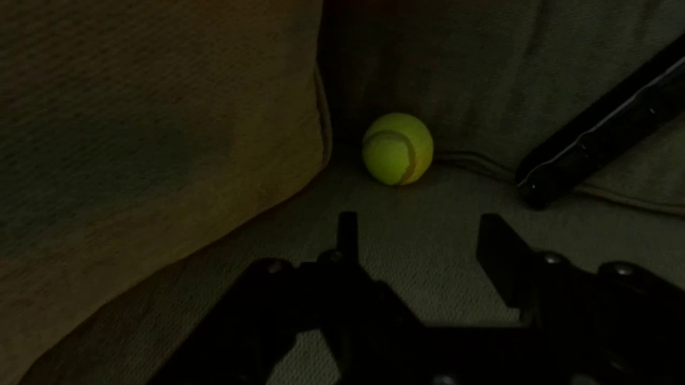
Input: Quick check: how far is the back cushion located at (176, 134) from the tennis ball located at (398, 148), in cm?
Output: The distance is about 19.0 cm.
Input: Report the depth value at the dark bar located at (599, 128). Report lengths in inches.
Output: About 12.4 in from the camera.
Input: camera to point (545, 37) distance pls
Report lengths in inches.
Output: It's 12.3 in away.
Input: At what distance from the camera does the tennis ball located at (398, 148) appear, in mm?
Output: Somewhere near 329 mm.
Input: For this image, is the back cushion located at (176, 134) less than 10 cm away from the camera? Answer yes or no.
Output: no
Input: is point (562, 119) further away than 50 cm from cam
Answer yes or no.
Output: no
